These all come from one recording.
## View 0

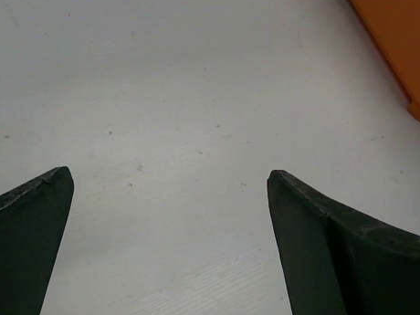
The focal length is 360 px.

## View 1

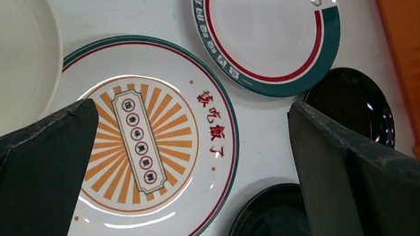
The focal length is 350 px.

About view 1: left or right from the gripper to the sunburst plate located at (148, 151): left
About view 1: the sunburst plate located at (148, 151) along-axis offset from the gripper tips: 2.7 inches
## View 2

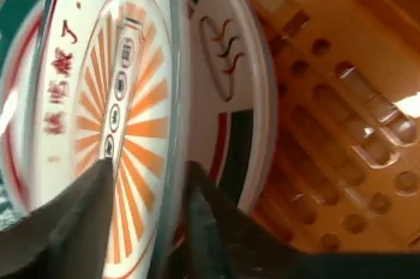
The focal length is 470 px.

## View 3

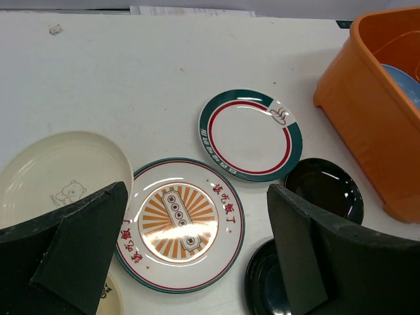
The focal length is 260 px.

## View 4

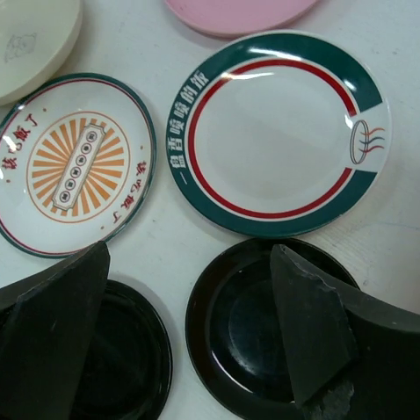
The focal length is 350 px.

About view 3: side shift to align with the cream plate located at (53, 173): left 9.0 inches
